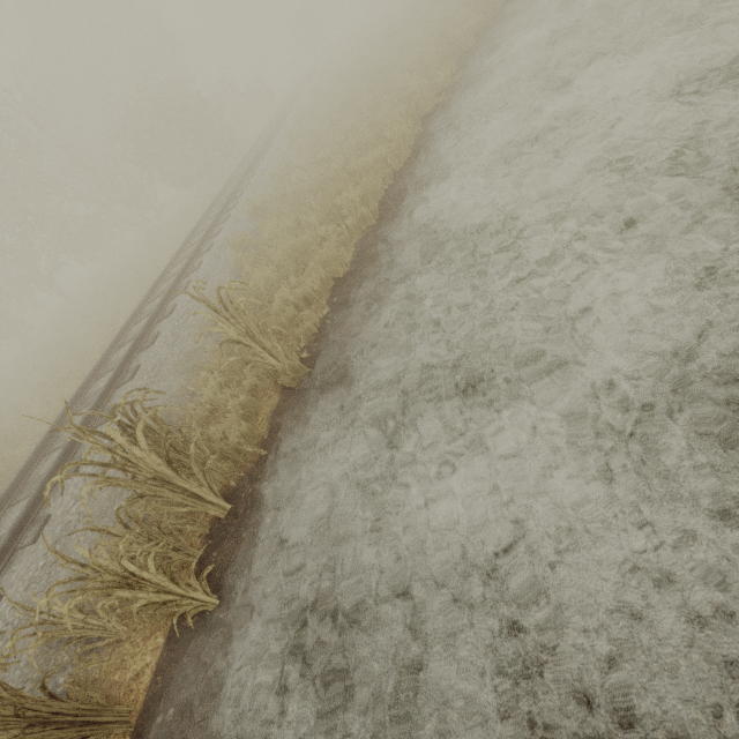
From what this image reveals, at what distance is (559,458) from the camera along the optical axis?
9.27 ft

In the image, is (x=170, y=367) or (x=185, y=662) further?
(x=170, y=367)

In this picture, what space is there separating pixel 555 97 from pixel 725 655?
306 inches

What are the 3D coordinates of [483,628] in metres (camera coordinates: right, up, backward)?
(0.75, -1.71, -2.44)

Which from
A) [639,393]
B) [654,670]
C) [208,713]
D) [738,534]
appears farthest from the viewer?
[208,713]

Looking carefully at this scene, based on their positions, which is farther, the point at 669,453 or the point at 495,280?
the point at 495,280

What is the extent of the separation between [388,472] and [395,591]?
1.00m

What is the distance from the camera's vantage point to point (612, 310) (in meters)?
3.34

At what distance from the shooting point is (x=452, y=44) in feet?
34.8

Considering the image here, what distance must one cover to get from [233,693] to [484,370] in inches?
140

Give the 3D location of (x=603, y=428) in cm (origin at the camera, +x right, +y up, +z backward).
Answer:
(176, -45, -279)

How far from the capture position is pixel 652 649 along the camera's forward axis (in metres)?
1.98

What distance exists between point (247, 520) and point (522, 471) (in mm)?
2930

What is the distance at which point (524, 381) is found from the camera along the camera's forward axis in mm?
3373

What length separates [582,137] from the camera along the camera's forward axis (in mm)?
5227

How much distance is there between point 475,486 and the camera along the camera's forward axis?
9.97ft

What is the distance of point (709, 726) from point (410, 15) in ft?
97.0

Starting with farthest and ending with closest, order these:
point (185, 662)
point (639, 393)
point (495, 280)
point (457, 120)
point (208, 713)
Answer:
point (457, 120) > point (495, 280) > point (185, 662) > point (208, 713) > point (639, 393)

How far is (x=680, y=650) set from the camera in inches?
75.9

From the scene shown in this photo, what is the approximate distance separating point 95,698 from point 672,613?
4.34 m

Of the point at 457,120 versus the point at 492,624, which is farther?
the point at 457,120

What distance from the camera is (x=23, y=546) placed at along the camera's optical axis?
16.5 feet

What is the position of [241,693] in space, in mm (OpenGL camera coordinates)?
(-1039, -2637, -3008)
